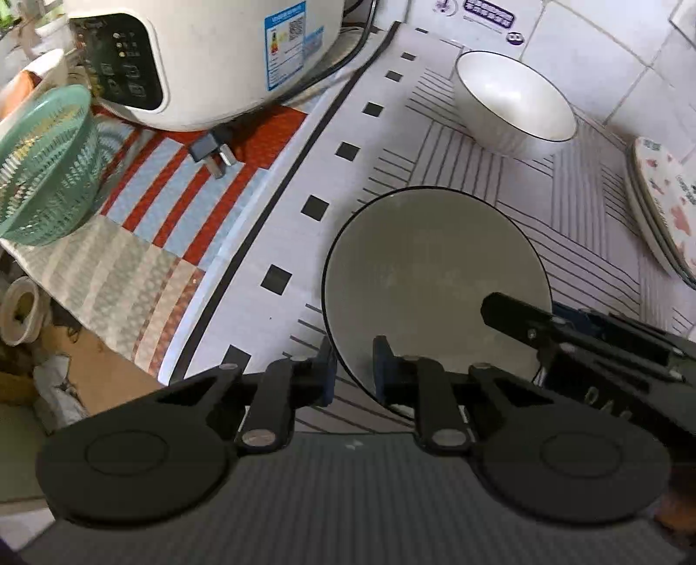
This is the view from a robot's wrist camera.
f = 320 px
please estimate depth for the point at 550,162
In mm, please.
267 millimetres
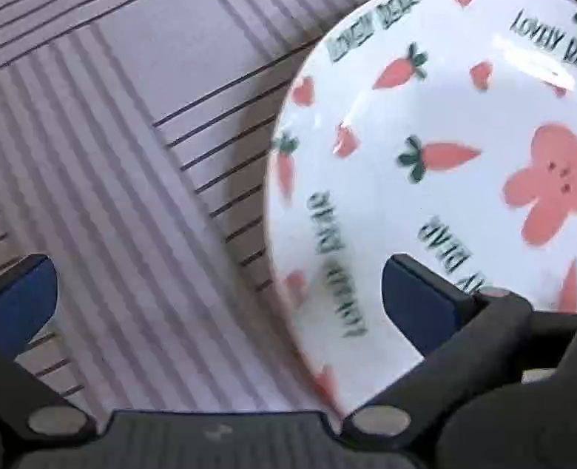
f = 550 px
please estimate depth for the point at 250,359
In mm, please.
196 millimetres
